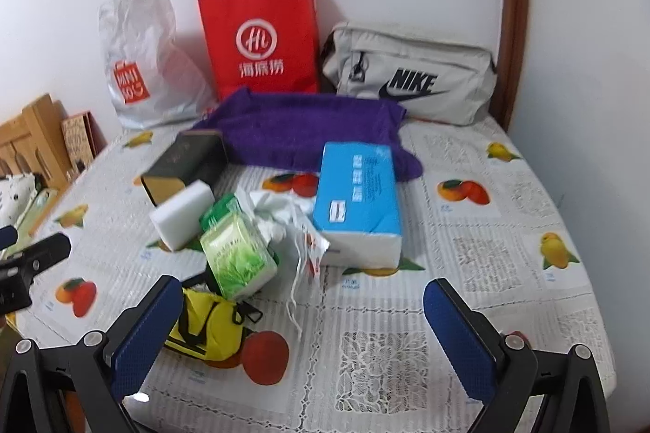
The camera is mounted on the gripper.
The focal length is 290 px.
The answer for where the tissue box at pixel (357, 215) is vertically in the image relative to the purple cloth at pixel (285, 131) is down.
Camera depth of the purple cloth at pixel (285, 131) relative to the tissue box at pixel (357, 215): farther.
